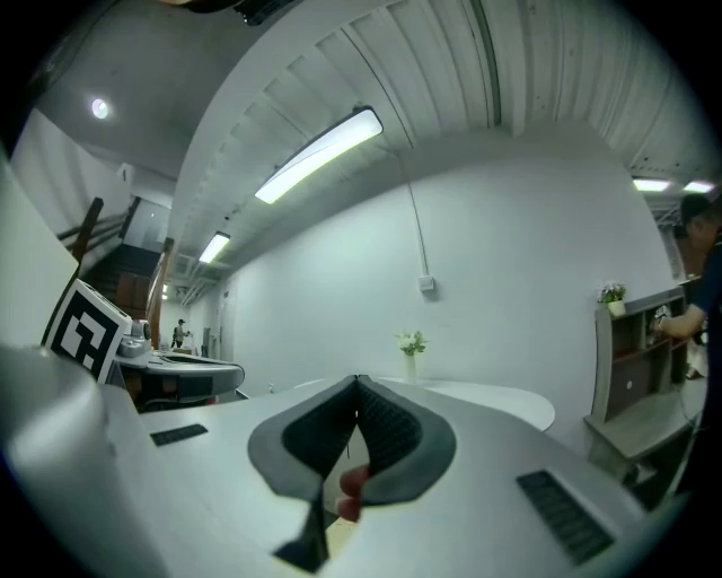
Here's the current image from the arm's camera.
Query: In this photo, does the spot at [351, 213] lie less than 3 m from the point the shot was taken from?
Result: Yes.
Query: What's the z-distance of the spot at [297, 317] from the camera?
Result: About 1.56 m.
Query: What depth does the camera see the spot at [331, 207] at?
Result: About 1.55 m.
